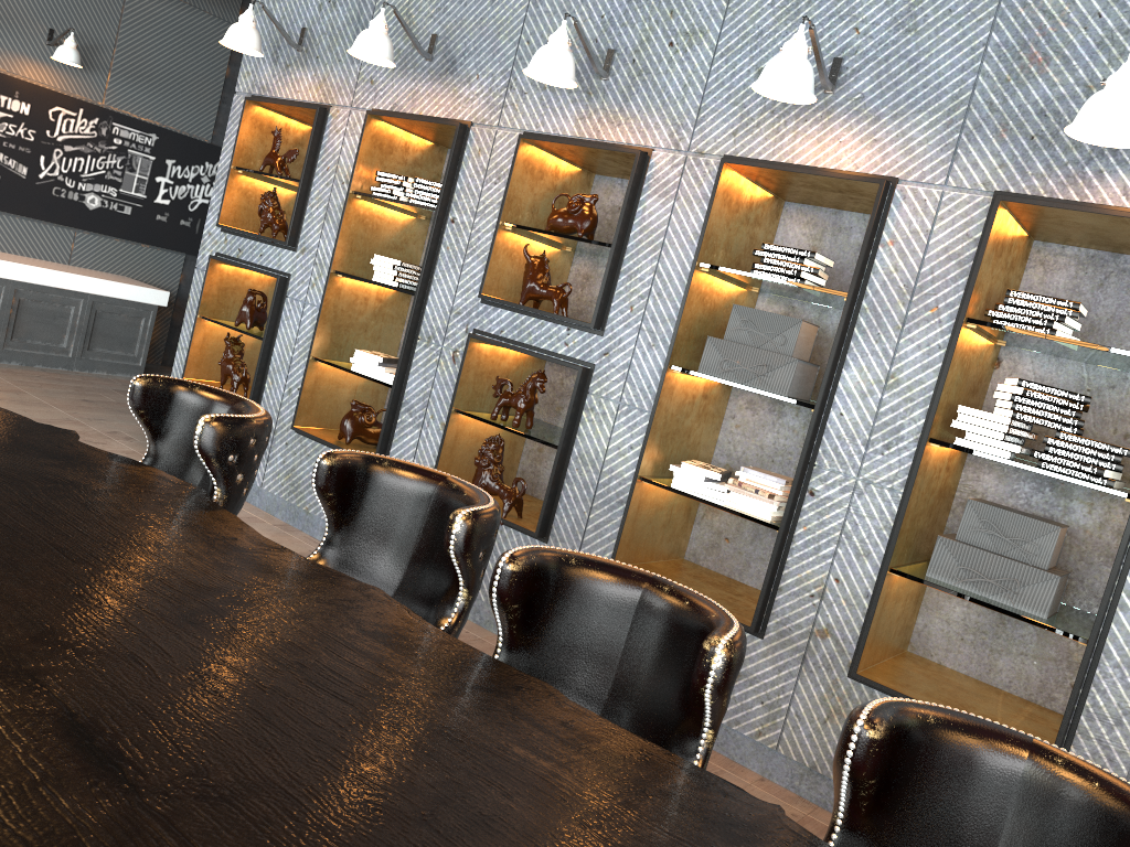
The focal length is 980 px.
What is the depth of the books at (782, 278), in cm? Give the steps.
Edge pixels: (747, 272), (824, 285)
Physical size ≈ 32.3 cm
Apparent size = √((824 - 747)² + (285 - 272)²) = 78 px
Distance = focal length × physical size / apparent size = 980 × 32.3 / 78 = 405.8 cm
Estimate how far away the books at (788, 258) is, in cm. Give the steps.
Edge pixels: (755, 250), (832, 263)
Physical size ≈ 32.8 cm
Apparent size = √((832 - 755)² + (263 - 250)²) = 78 px
Distance = focal length × physical size / apparent size = 980 × 32.8 / 78 = 412.1 cm
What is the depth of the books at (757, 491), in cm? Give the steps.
Edge pixels: (727, 483), (787, 497)
Physical size ≈ 25.6 cm
Apparent size = √((787 - 727)² + (497 - 483)²) = 62 px
Distance = focal length × physical size / apparent size = 980 × 25.6 / 62 = 404.6 cm
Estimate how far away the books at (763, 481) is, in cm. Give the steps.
Edge pixels: (734, 472), (791, 485)
Physical size ≈ 24.0 cm
Apparent size = √((791 - 734)² + (485 - 472)²) = 58 px
Distance = focal length × physical size / apparent size = 980 × 24.0 / 58 = 405.5 cm
